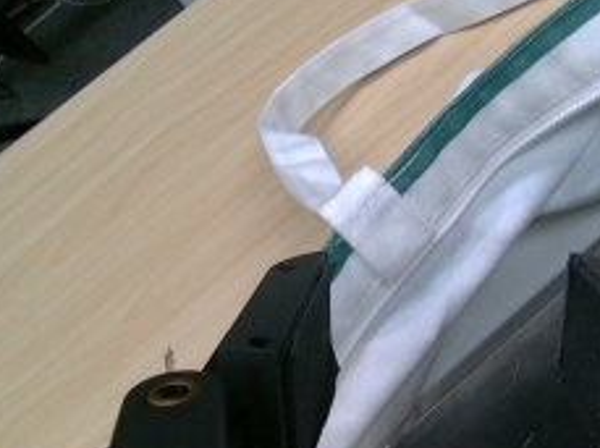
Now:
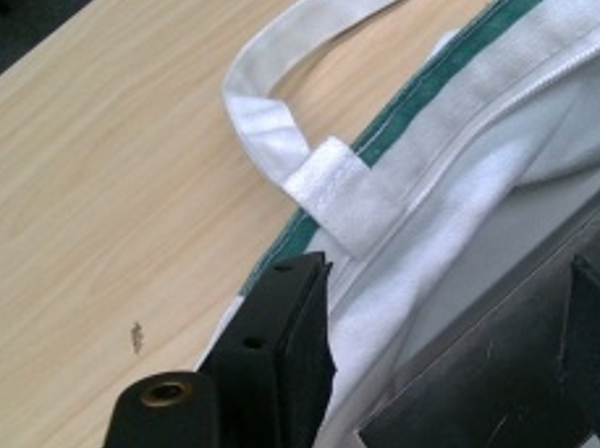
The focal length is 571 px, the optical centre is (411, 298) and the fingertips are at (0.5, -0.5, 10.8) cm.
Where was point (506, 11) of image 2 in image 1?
[529, 51]
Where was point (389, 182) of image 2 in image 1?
[418, 208]
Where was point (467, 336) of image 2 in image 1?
[494, 357]
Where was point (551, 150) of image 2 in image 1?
[572, 181]
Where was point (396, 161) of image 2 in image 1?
[426, 189]
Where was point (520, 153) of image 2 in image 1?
[542, 183]
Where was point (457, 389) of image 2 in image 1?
[485, 407]
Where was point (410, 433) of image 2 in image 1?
out of view
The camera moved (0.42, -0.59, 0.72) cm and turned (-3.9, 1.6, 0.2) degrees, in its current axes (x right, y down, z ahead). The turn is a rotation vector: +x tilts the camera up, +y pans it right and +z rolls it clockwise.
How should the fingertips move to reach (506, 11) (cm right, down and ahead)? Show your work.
Same point in image 1: (529, 51)
Lens distortion: small
Without the rotation = (529, 51) rotated by (3.9, -1.6, -0.2) degrees = (515, 4)
Disparity in x = 515 - 506 = 9 px, too small to triangulate
Depth by eye: about 17.5 cm
Right of the camera = (x - centre x) * depth / focal length = (506 - 411) * 17.5 / 571 = 2.9 cm
Down from the camera = (y - centre y) * depth / focal length = (11 - 298) * 17.5 / 571 = -8.8 cm
Offset = (right, down, depth) - fingertips = (2.9, -8.8, 17.5) - (0.5, -0.5, 10.8) = (2.4, -8.3, 6.7) cm
Would the fingertips close on that exact spot? no
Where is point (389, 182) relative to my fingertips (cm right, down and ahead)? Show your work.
Same point in image 1: (418, 208)
Lens distortion: small
Without the rotation = (418, 208) rotated by (3.9, -1.6, -0.2) degrees = (402, 168)
Disparity in y = 168 - 182 = -14 px
Pixels from centre = 168 - 298 = -130 px
Depth = (focal length * move down - pixels from centre * move ahead) / disparity = (571 * (-0.59) - (-130) * 0.72) / (-14) = (-336.89 - (-93.6)) / (-14) = -243.29 / (-14) = 17.4 cm
Right of the camera = (x - centre x) * depth / focal length = (389 - 411) * 17.4 / 571 = -0.7 cm
Down from the camera = (y - centre y) * depth / focal length = (182 - 298) * 17.4 / 571 = -3.5 cm
Offset = (right, down, depth) - fingertips = (-0.7, -3.5, 17.4) - (0.5, -0.5, 10.8) = (-1.2, -3.0, 6.6) cm
Would the fingertips close on that exact spot? no
